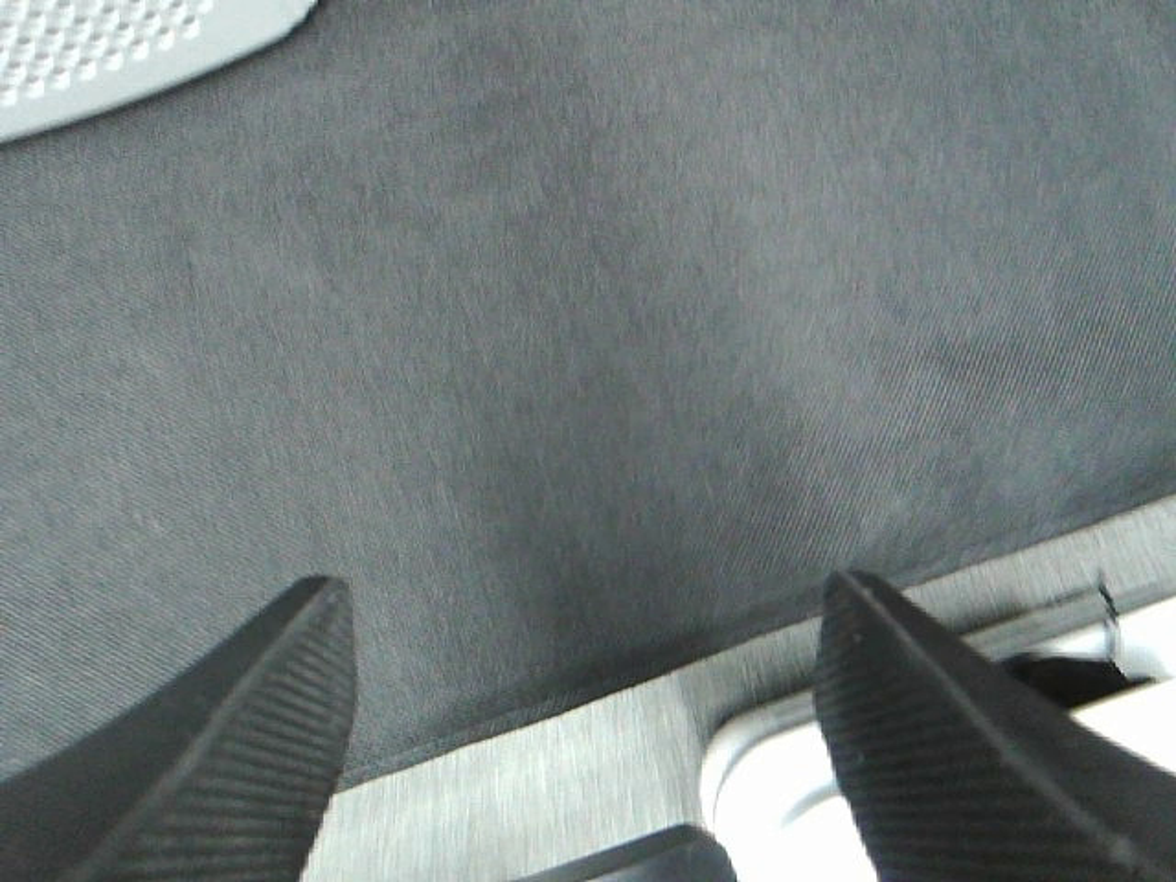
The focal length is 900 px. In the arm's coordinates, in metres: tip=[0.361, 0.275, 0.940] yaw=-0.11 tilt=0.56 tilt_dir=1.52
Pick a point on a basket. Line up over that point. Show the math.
Basket: pixel (129, 45)
Going straight down, the gripper lands at: (592, 599)
Gap right in the picture ≈ -0.175 m
Gap up in the picture ≈ 0.200 m
Picture right, in the arm's axes = (cos(yaw), sin(yaw)) = (cos(-0.11), sin(-0.11)) = (0.994, -0.110)
Picture up, in the arm's axes = (-sin(yaw), cos(yaw)) = (0.110, 0.994)
Move = gap right × picture right + gap up × picture up = -0.175 × (0.994, -0.110) + 0.200 × (0.110, 0.994) = (-0.152, 0.218) m
Goal = tip + move = (0.361, 0.275) + (-0.152, 0.218) = (0.209, 0.493) m
Length of the move = √((-0.152)² + 0.218²) = 0.266 m
Lined up before the move (within 0.02 m)? 0.266 ≥ 0.02, so no
